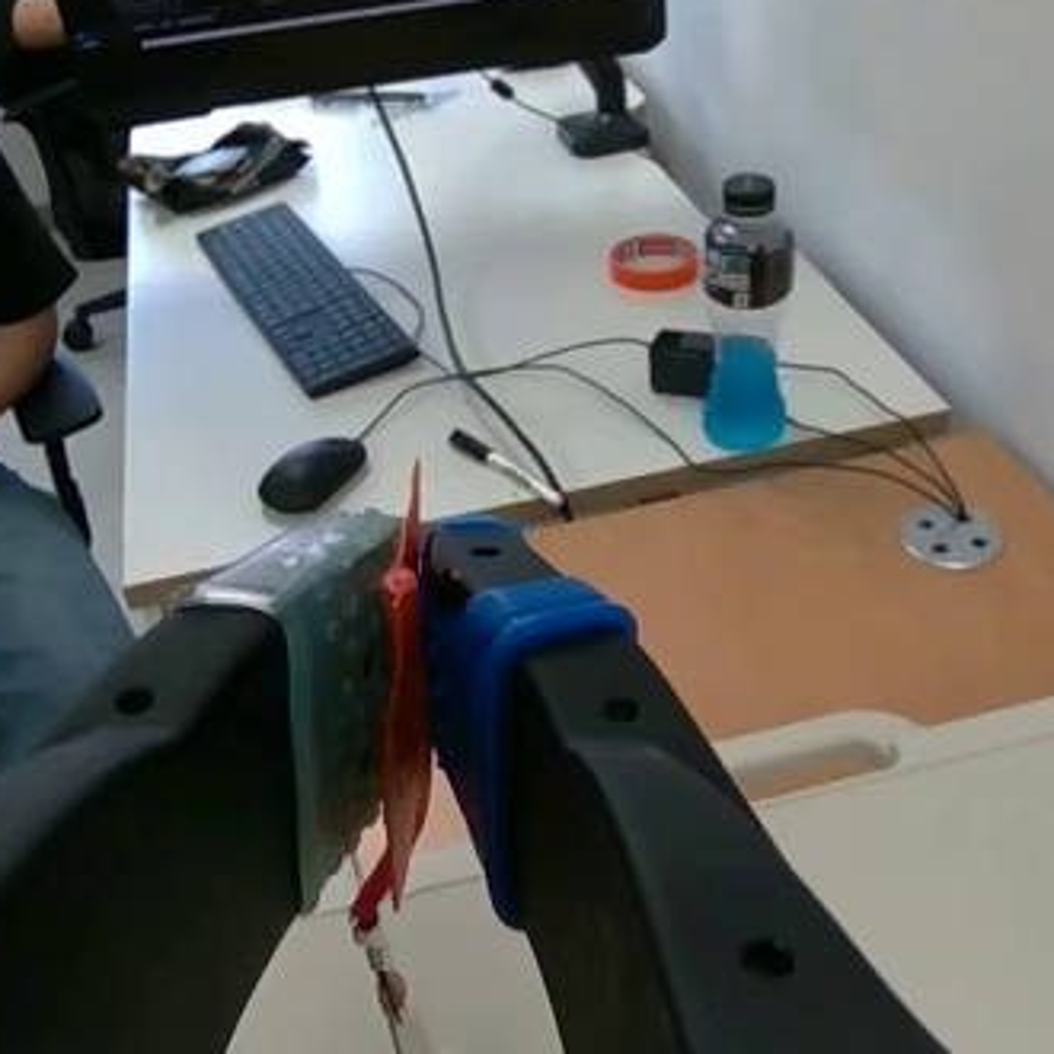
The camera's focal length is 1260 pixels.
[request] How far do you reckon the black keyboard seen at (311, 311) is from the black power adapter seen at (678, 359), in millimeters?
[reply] 393 mm
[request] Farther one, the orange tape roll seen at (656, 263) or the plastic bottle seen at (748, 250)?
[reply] The orange tape roll sits farther back.
